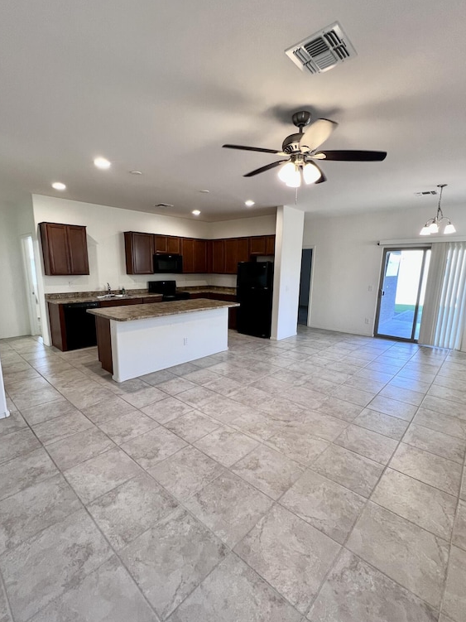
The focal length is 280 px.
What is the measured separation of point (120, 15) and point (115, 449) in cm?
279

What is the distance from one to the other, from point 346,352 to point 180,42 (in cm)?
495

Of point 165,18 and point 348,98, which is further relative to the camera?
point 348,98

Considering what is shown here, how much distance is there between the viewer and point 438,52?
1.62m

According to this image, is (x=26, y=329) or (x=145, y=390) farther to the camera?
(x=26, y=329)

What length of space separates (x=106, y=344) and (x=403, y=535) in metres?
3.73

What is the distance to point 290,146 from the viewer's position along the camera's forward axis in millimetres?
2250

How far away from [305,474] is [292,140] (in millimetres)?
2552

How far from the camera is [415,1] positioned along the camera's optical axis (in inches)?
52.3

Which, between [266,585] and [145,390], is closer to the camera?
[266,585]

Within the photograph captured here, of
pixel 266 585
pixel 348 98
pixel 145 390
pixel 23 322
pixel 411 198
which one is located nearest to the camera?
pixel 266 585

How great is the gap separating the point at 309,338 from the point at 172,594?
5.44 meters

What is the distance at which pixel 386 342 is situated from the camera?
6.05 metres

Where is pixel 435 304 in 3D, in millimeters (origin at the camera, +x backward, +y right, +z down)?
(-5613, 3964, -108)

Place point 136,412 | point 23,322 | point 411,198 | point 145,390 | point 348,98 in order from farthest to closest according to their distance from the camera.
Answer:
point 23,322
point 411,198
point 145,390
point 136,412
point 348,98

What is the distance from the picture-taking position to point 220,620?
1.18 meters

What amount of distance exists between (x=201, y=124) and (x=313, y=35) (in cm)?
113

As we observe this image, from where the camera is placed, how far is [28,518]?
5.45ft

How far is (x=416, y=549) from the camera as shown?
1551 millimetres

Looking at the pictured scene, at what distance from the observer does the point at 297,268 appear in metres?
6.26

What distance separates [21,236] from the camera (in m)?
5.55

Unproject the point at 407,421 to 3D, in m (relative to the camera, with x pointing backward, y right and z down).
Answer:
(-2.89, 1.80, 1.15)

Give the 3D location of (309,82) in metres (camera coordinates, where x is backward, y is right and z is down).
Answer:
(-1.87, 0.48, -1.44)
